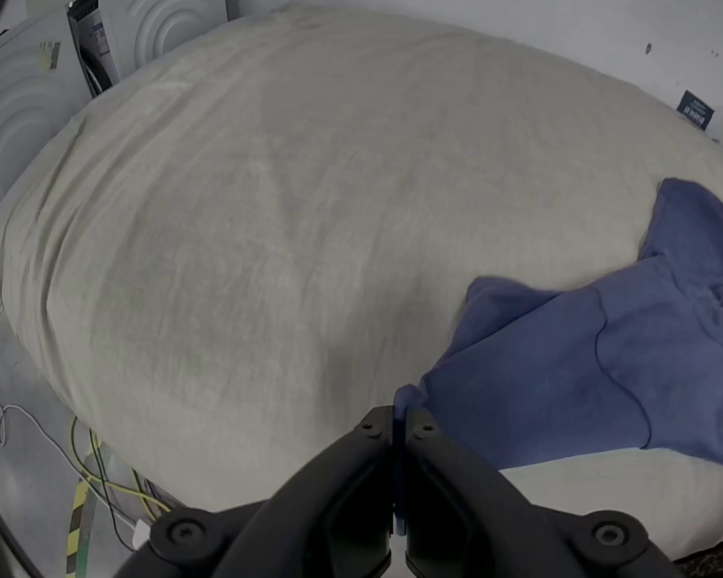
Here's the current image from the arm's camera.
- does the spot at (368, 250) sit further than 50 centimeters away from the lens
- No.
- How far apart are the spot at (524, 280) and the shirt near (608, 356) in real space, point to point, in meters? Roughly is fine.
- The straight-line distance between the spot at (524, 280) and the shirt near (608, 356) is 0.08 meters.
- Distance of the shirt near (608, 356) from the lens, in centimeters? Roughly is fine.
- The range from the camera to the shirt near (608, 356) is 15 centimeters.
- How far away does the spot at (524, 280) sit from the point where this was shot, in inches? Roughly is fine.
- The range from the camera to the spot at (524, 280) is 7 inches.
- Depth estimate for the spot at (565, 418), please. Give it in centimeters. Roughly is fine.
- Measured from the camera, the spot at (565, 418) is 13 centimeters away.
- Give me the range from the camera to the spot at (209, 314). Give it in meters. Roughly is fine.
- The estimated depth of the spot at (209, 314) from the camera is 0.17 meters.
